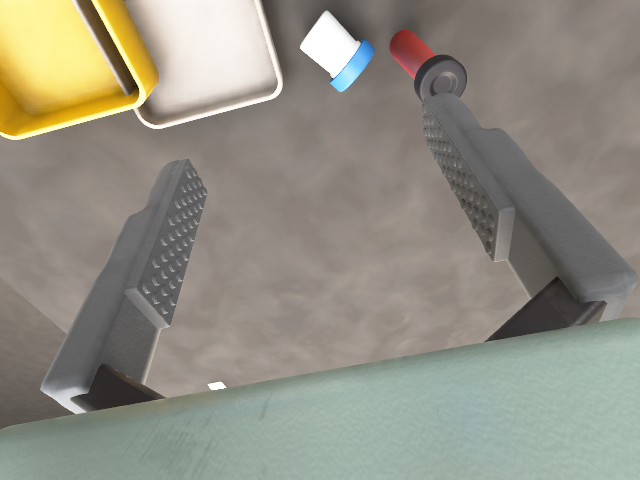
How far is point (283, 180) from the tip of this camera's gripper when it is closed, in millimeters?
155

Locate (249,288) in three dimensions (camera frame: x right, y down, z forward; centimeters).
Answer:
(-6.7, 4.6, 35.7)

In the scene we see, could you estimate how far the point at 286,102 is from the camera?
0.805 ft

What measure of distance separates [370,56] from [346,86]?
0.020m

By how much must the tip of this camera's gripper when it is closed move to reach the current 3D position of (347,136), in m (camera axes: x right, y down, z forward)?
(0.024, -0.041, 0.133)

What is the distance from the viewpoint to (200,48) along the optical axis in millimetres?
216

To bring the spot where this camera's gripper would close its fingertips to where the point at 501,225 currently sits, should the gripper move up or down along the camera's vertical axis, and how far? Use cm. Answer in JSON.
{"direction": "down", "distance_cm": 2.9}

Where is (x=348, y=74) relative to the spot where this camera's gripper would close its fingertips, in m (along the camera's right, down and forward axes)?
(0.020, -0.060, 0.076)

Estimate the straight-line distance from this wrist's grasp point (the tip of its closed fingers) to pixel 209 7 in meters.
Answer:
0.132

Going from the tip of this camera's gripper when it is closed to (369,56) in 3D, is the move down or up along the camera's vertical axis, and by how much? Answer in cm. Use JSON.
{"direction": "up", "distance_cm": 6.9}

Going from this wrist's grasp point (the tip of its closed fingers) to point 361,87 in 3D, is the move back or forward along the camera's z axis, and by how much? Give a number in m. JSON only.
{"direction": "forward", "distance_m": 0.112}

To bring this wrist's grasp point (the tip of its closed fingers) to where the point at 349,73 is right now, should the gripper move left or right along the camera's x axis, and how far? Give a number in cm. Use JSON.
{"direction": "right", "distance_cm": 2.1}

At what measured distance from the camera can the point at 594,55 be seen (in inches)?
9.52

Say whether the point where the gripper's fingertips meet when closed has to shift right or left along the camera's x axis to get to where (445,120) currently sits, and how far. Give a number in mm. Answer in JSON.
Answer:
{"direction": "right", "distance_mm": 40}

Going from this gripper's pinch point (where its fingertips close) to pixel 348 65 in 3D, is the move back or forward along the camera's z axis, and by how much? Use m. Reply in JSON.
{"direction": "forward", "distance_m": 0.073}

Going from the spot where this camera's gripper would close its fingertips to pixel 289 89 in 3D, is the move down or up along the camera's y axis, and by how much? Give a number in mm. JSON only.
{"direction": "up", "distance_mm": 65}

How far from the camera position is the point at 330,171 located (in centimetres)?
28.2

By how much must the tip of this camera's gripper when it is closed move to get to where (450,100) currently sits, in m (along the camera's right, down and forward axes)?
(0.044, -0.011, -0.017)
